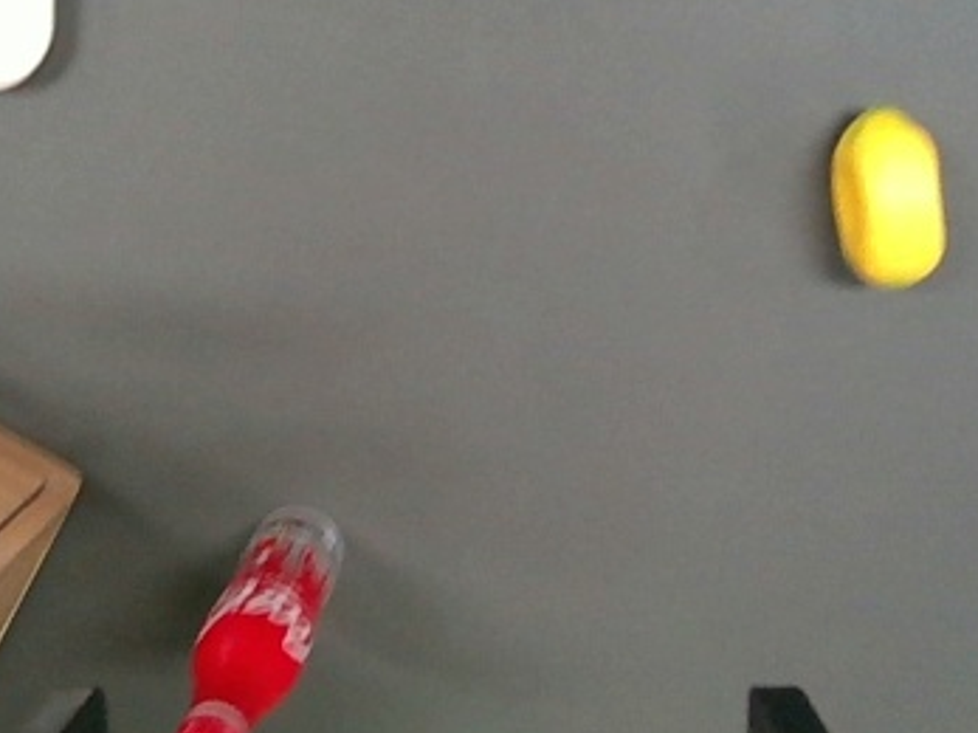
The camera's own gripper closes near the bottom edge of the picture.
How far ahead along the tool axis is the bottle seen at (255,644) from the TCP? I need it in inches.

approximately 12.9 in

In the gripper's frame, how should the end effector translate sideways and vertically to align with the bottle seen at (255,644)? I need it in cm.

left by 9.7 cm and down by 13.1 cm

